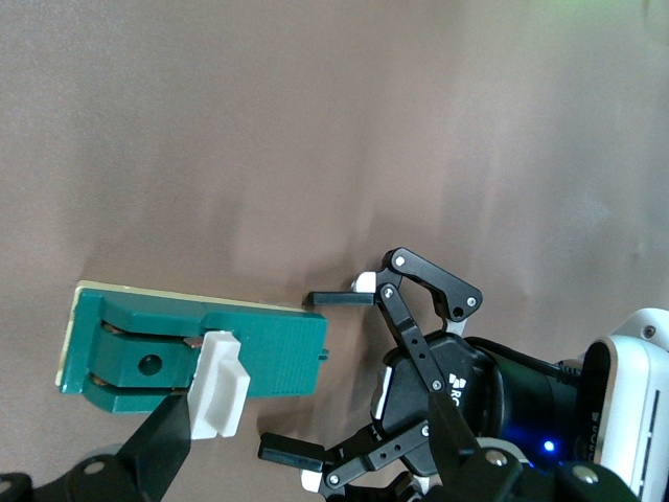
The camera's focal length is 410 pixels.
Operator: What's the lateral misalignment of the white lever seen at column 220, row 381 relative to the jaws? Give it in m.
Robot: left: 0.033
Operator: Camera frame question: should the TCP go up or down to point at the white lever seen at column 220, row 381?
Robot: up
